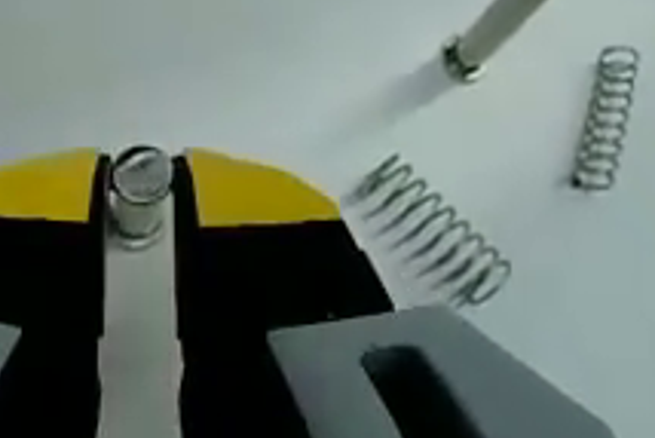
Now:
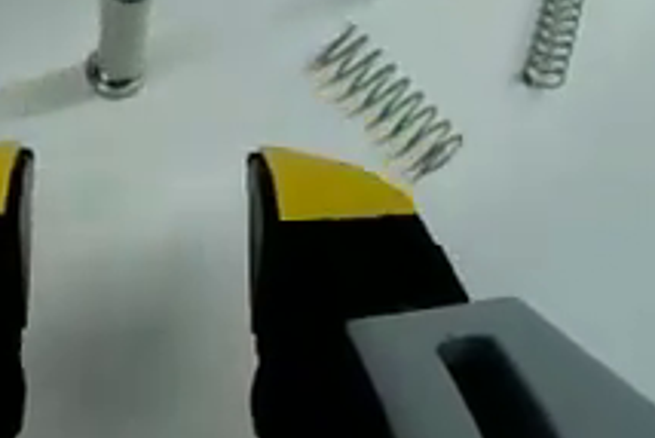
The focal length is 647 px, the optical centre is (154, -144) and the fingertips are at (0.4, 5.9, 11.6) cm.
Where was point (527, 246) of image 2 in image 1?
[573, 353]
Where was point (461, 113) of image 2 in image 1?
[504, 234]
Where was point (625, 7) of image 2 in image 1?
out of view
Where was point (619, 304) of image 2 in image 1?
out of view
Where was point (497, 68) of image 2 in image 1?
[543, 174]
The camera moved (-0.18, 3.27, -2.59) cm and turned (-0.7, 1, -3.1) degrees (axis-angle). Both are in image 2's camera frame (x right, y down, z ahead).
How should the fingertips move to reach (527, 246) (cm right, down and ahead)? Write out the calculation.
In image 1: (573, 353)
Lens distortion: too large to triangulate
Depth ≈ 14.5 cm
Right of the camera ≈ 11.3 cm
Down from the camera ≈ 11.8 cm
Offset = (right, down, depth) - fingertips = (11.3, 11.8, 14.5) - (0.4, 5.9, 11.6) = (10.9, 5.9, 2.9) cm
Between the fingers? no
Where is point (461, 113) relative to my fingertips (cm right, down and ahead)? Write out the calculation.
In image 1: (504, 234)
Lens distortion: too large to triangulate
Depth ≈ 17.5 cm
Right of the camera ≈ 9.6 cm
Down from the camera ≈ 8.1 cm
Offset = (right, down, depth) - fingertips = (9.6, 8.1, 17.5) - (0.4, 5.9, 11.6) = (9.2, 2.2, 5.9) cm
Between the fingers? no
